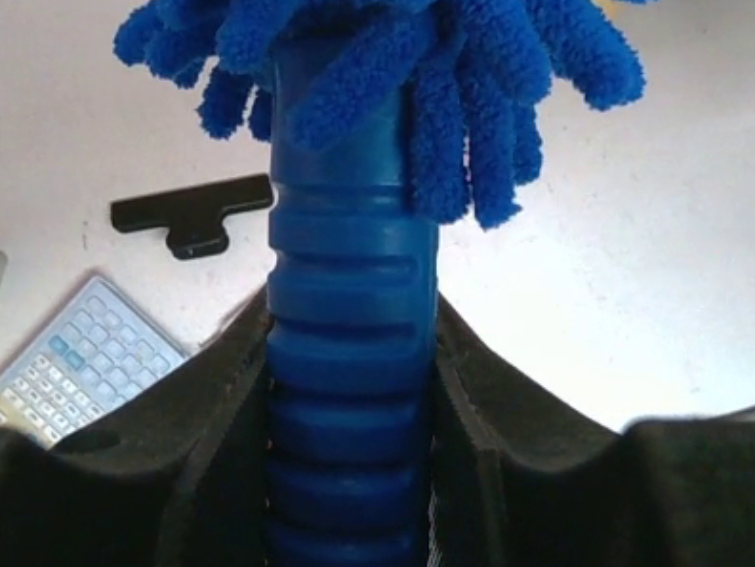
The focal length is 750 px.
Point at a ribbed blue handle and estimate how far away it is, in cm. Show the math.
Pixel: (353, 277)
Endpoints: (269, 354), (431, 358)
Size in the image = √((431 - 269)² + (358 - 354)²) = 162 px
Real size ≈ 2.3 cm
Depth = focal length · real size / size in the image = 750 · 2.3 / 162 = 10.6 cm
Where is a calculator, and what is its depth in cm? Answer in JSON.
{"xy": [100, 354], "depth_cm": 44.3}
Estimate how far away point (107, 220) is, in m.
0.470
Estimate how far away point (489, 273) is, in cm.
48.1
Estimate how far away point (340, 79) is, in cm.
9.8
